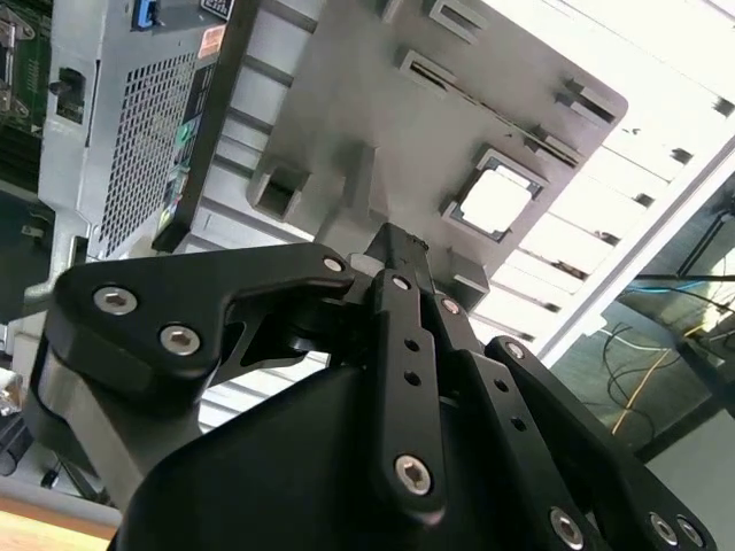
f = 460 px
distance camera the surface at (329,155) 34.6 centimetres.
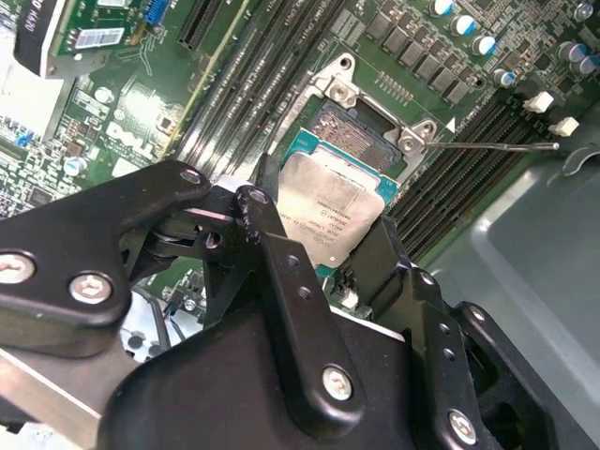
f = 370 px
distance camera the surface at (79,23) 12.0 centimetres.
